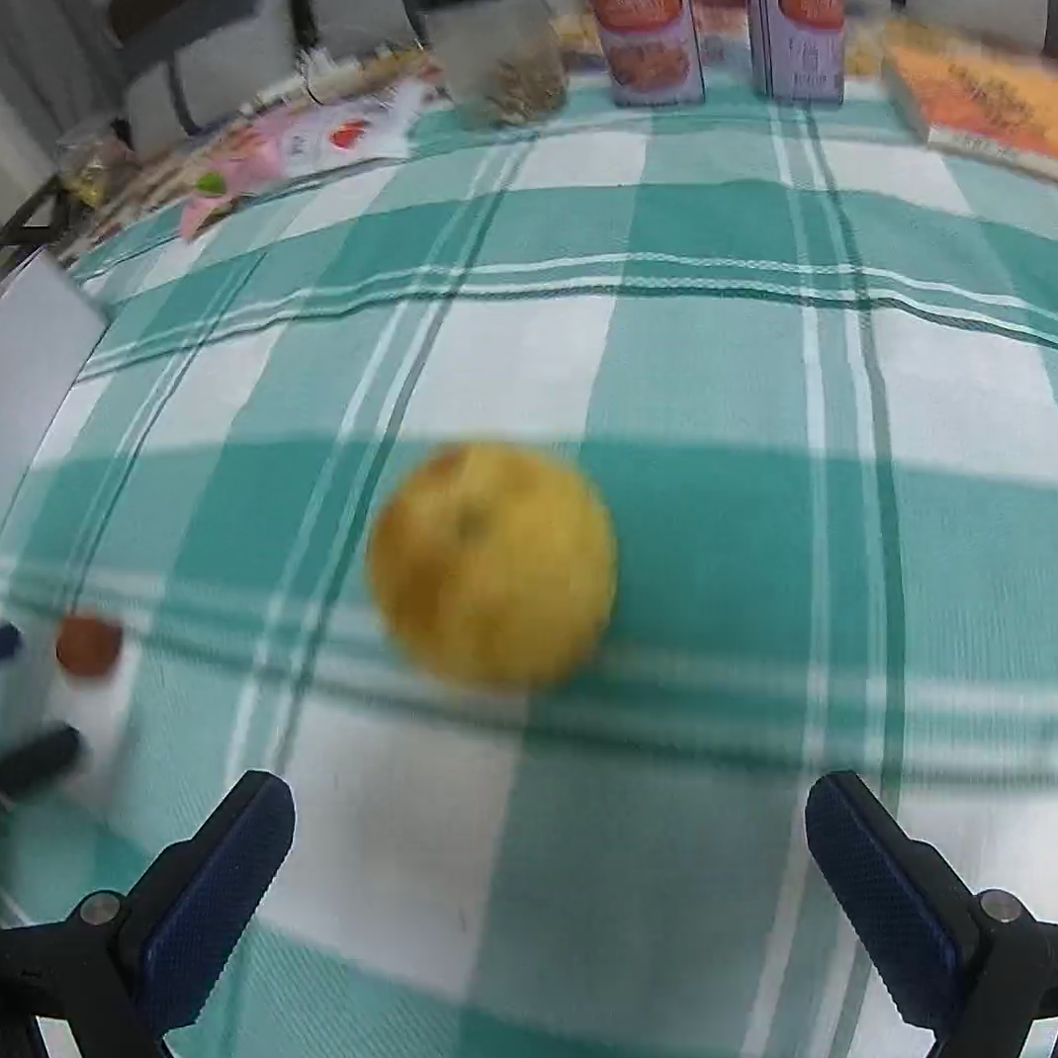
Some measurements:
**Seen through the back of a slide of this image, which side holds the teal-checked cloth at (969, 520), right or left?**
Left.

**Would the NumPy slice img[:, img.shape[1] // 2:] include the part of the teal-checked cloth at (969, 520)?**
Yes.

